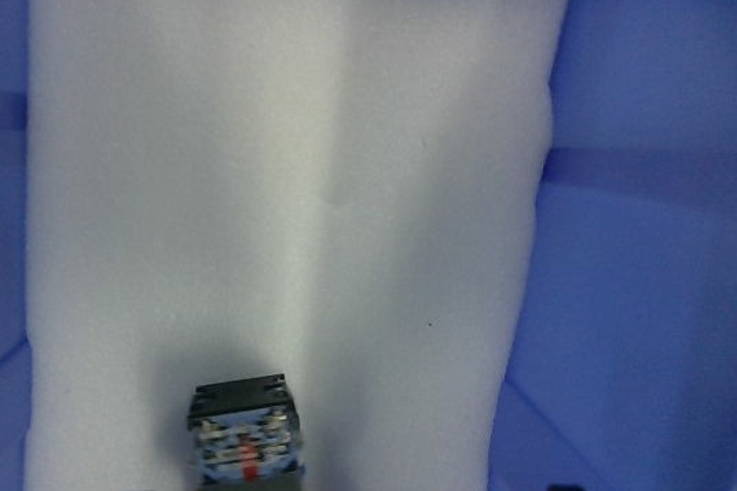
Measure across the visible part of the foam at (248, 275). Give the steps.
Real size ≈ 18.7 cm
Endpoints: (30, 268), (523, 284)
Size in the image = √((523 − 30)² + (284 − 268)²) = 493 px
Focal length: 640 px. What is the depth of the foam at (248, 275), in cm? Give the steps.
Distance from the camera = focal length × real size ÷ size in the image = 640 × 18.7 ÷ 493 = 24.3 cm
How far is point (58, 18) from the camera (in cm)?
22.0
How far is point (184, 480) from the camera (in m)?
0.259
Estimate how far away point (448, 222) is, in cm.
24.1
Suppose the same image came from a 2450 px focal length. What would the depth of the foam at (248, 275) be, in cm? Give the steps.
Distance from the camera = focal length × real size ÷ size in the image = 2450 × 18.7 ÷ 493 = 92.9 cm
